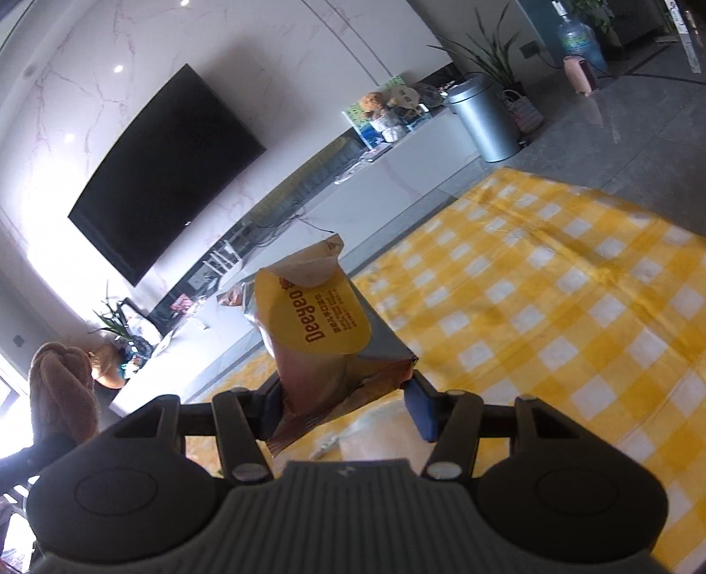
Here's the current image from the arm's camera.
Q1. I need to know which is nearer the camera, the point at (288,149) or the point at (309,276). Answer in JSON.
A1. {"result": "point at (309,276)"}

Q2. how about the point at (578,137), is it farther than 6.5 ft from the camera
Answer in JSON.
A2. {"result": false}

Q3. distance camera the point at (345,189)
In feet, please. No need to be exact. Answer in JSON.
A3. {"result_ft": 5}

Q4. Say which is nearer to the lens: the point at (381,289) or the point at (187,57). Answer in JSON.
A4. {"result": "point at (381,289)"}

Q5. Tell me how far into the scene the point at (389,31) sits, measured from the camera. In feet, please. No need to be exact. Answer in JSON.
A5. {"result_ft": 4}

